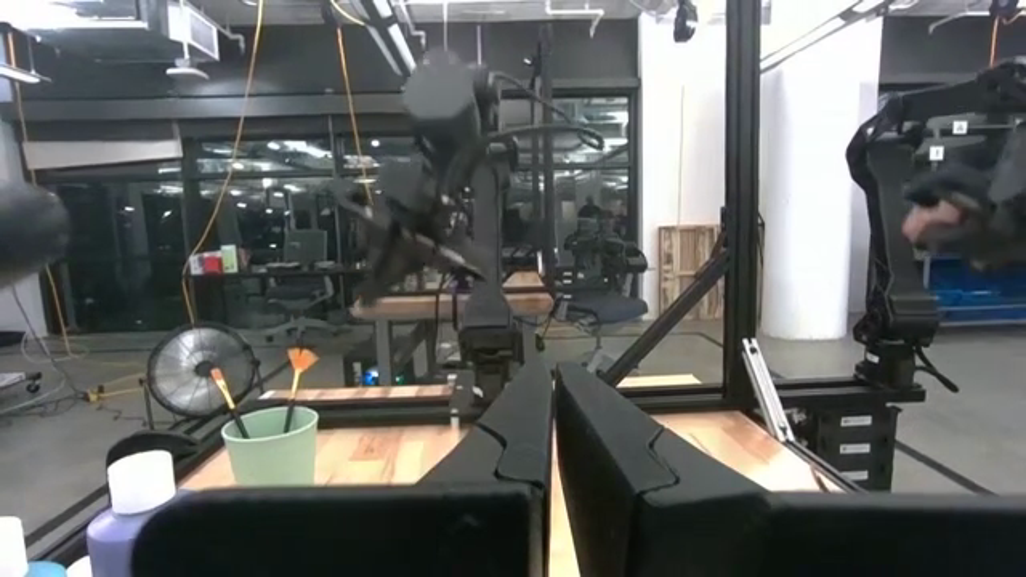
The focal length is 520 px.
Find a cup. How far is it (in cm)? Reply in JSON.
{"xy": [273, 457], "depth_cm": 45.3}
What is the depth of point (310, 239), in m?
4.14
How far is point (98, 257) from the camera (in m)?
4.19
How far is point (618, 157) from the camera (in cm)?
411.0
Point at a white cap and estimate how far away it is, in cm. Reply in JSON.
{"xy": [140, 475], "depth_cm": 26.5}
